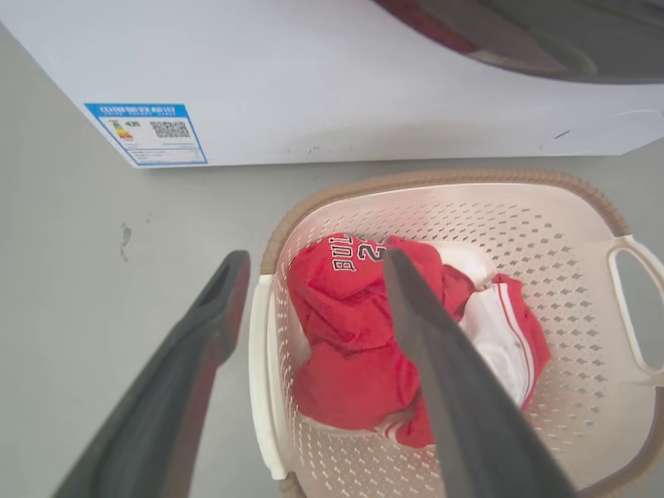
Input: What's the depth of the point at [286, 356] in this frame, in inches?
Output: 11.3 in
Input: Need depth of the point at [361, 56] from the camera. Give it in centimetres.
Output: 22.1 cm
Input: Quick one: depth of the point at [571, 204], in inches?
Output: 11.5 in
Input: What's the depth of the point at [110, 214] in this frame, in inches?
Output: 14.5 in
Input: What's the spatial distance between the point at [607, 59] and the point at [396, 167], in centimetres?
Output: 24.5 cm
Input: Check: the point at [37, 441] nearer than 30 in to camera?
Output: yep
